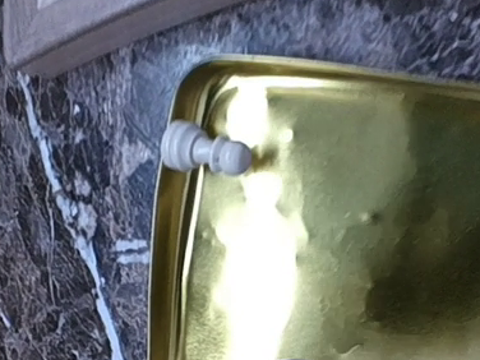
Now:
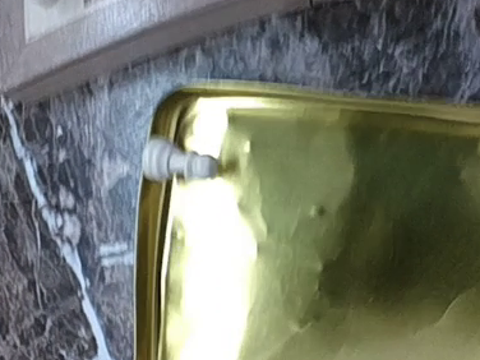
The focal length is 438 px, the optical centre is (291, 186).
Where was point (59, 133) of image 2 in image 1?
[76, 110]
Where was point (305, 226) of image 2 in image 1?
[355, 234]
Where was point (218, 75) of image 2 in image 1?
[257, 46]
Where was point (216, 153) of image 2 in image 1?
[252, 141]
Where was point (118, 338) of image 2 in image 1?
[133, 344]
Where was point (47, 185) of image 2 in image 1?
[62, 169]
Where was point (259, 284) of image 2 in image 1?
[296, 298]
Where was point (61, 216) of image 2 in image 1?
[76, 204]
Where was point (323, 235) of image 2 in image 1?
[376, 246]
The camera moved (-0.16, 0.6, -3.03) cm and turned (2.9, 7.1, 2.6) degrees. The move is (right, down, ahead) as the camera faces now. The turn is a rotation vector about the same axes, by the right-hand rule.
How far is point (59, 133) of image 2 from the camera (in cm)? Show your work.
In image 1: (76, 110)
Lens distortion: too large to triangulate
Estimated depth: about 18.3 cm
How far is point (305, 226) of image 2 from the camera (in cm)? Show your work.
In image 1: (355, 234)
Lens distortion: small
Without the rotation = (355, 234) rotated by (-2.9, -7.1, -2.6) degrees = (303, 254)
Disparity in y = 254 - 226 = 28 px
Pixels from centre = 254 - 186 = 68 px
Depth = (focal length * move down - pixels from centre * move ahead) / disparity = (438 * 0.6 - 68 * (-3.03)) / 28 = (262.8 - (-206.04)) / 28 = 468.84 / 28 = 16.7 cm
